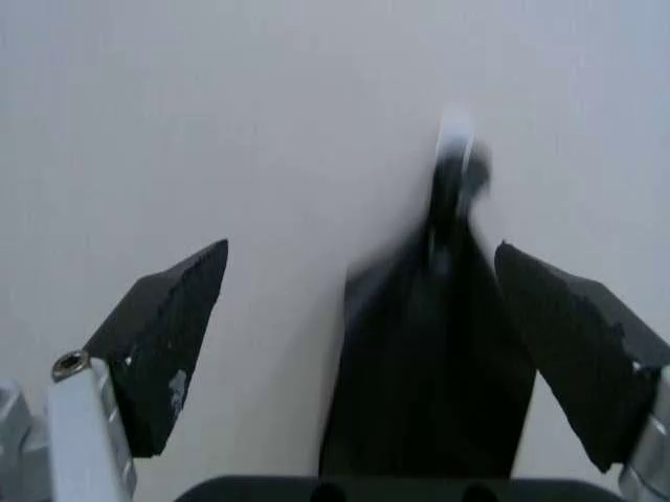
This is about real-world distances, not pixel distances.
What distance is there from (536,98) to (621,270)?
264mm

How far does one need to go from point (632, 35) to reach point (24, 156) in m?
0.819

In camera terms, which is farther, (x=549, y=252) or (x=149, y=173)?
(x=549, y=252)

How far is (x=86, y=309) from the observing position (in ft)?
1.251

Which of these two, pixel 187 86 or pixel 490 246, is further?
pixel 490 246

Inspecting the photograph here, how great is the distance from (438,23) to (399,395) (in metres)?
0.381

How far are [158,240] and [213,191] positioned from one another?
0.075 meters

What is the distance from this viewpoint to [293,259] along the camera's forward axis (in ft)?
1.408

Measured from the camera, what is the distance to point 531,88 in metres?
0.484

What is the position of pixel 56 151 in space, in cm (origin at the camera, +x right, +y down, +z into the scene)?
(-30.1, -8.3, 36.1)

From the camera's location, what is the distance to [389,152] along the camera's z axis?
44.6 centimetres

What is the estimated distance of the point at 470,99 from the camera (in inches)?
18.33

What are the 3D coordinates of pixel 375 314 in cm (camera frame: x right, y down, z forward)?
(5.0, 5.4, 40.5)

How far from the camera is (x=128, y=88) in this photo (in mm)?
371

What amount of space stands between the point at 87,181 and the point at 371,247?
337 mm

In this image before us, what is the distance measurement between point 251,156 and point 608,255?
0.565m

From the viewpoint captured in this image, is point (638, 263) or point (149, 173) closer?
point (149, 173)

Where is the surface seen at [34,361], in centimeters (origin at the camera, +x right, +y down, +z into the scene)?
(-33.7, 9.1, 37.4)

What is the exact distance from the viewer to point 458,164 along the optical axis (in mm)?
461

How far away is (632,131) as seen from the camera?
529 mm

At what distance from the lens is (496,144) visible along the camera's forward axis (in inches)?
18.91
